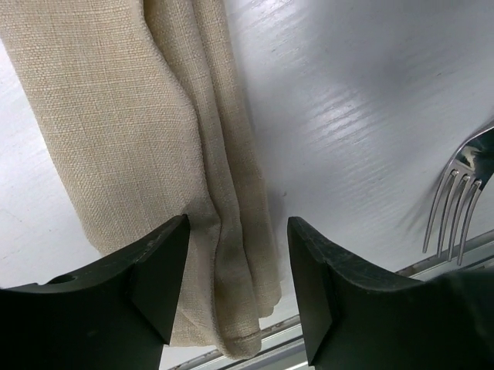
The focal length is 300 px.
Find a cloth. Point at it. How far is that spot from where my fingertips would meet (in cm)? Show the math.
Where the fingertips would meet: at (237, 222), depth ≈ 14.9 cm
Cloth: at (129, 81), depth ≈ 12.7 cm
Ahead = object depth - fingertip depth = 12.7 - 14.9 = -2.2 cm
Right of the fingertips ≈ -4.5 cm
Down from the fingertips ≈ -6.2 cm
Straight-line distance = sqrt(ahead^2 + right^2 + down^2) = sqrt((-2.2)^2 + (-4.5)^2 + (-6.2)^2) = 8.0 cm
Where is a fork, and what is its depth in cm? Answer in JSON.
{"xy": [468, 169], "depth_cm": 15.1}
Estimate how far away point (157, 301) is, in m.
0.102
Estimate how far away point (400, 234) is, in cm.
16.8
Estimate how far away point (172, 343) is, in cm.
16.7
